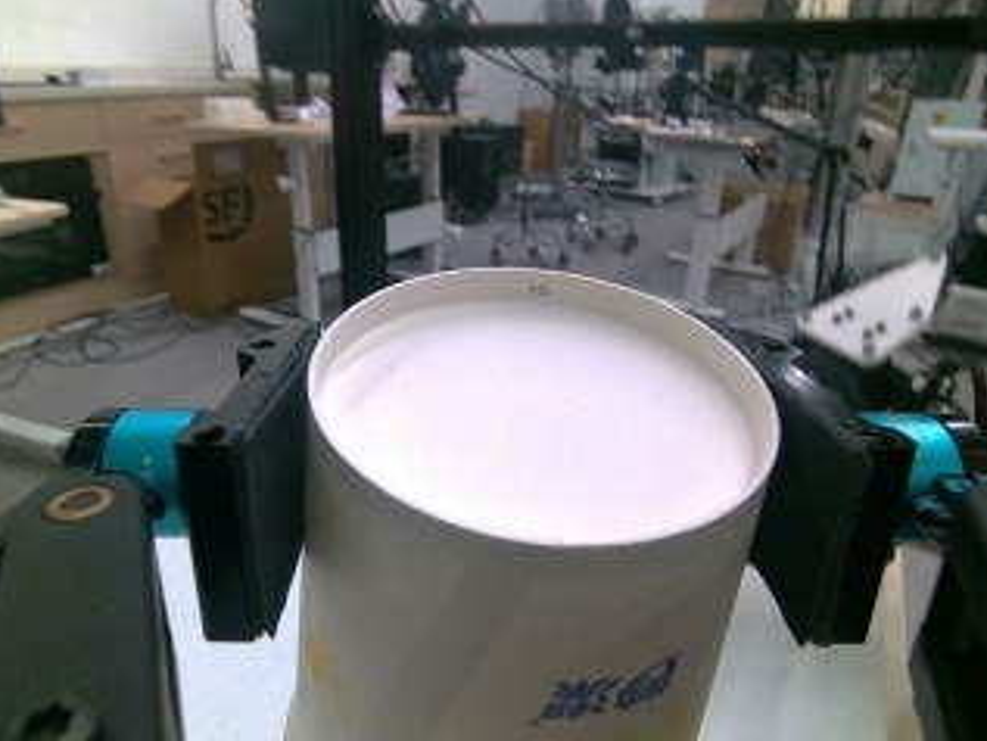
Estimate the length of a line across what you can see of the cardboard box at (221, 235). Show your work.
Actual size: about 58.9 cm
Endpoints: (197, 144), (239, 304)
Size in pixels = sqrt((239 - 197)^2 + (304 - 144)^2) = 165 px
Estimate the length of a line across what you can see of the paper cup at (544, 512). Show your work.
Actual size: about 4.5 cm
Endpoints: (311, 498), (752, 526)
Size in pixels = sqrt((752 - 311)^2 + (526 - 498)^2) = 442 px
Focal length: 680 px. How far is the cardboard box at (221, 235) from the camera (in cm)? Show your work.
Distance = focal length * actual size / size in pixels = 680 * 58.9 / 165 = 242.7 cm
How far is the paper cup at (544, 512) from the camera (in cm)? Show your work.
Distance = focal length * actual size / size in pixels = 680 * 4.5 / 442 = 6.9 cm
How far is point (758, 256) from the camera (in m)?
3.247
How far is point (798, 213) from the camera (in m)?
3.020
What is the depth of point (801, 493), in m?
0.078
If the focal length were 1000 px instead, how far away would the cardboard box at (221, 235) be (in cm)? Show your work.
Distance = focal length * actual size / size in pixels = 1000 * 58.9 / 165 = 357.0 cm
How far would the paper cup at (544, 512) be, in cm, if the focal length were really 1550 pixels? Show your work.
Distance = focal length * actual size / size in pixels = 1550 * 4.5 / 442 = 15.8 cm
